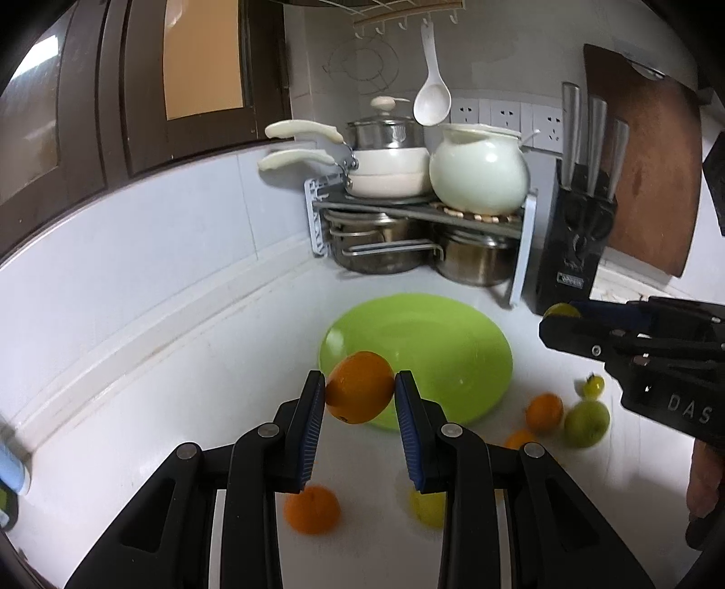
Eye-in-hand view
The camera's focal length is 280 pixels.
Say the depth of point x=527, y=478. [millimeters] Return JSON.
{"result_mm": 53}
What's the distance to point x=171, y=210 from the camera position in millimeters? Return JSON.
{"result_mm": 329}
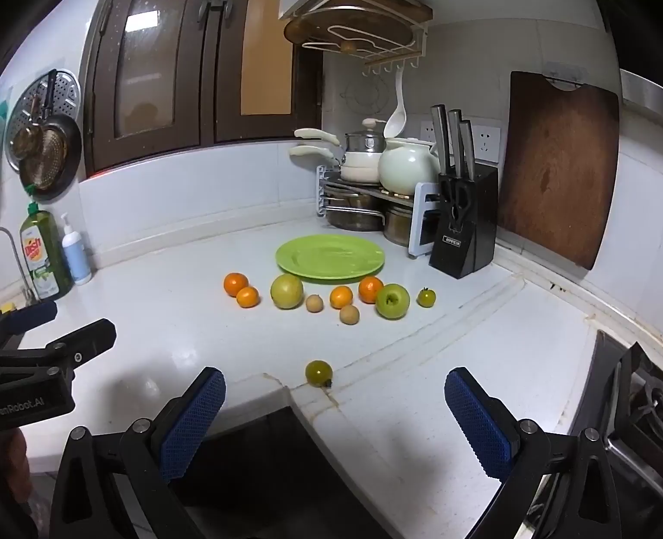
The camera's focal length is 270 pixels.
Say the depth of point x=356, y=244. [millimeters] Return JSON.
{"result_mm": 609}
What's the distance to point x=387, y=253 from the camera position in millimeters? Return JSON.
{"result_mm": 605}
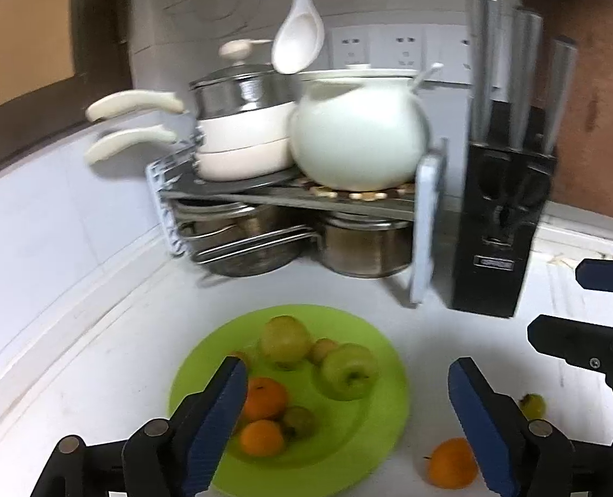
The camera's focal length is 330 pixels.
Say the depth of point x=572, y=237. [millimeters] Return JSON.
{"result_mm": 402}
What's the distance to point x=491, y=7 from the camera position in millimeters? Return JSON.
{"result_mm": 166}
